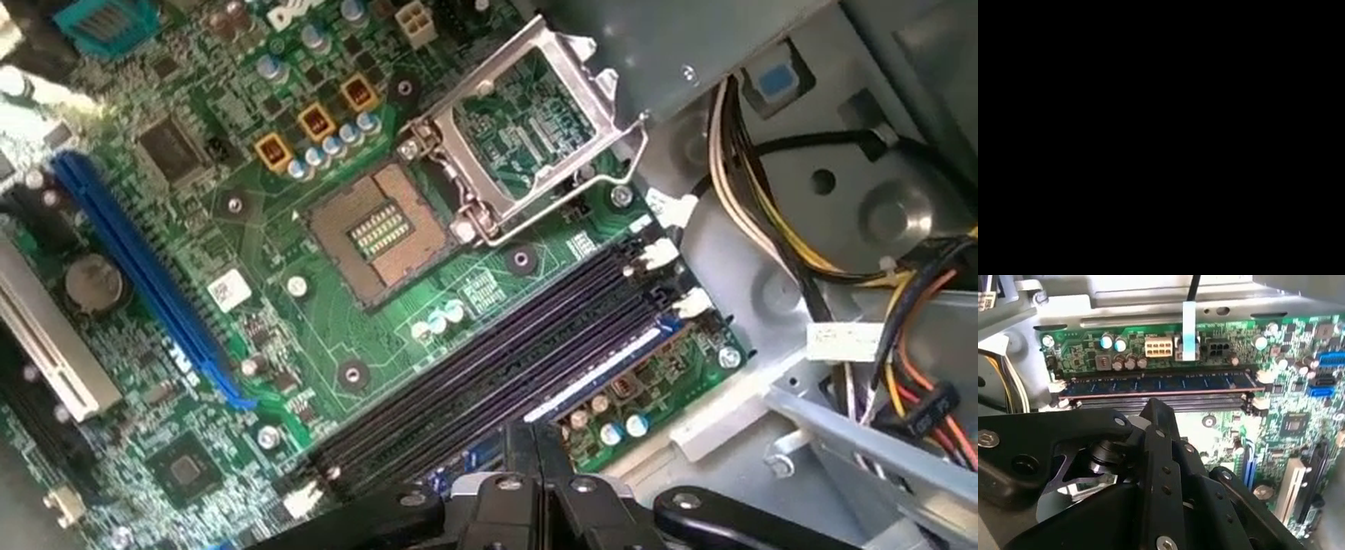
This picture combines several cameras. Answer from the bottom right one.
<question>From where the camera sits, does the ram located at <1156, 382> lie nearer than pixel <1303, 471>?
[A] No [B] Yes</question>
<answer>[B] Yes</answer>
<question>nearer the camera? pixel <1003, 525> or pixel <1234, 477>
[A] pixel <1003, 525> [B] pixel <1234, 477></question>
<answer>[A] pixel <1003, 525></answer>
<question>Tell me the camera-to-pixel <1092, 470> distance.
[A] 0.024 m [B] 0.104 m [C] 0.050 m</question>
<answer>[B] 0.104 m</answer>
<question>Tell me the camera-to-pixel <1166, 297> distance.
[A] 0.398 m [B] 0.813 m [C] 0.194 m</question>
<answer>[C] 0.194 m</answer>
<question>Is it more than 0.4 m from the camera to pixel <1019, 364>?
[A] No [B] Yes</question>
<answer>[A] No</answer>
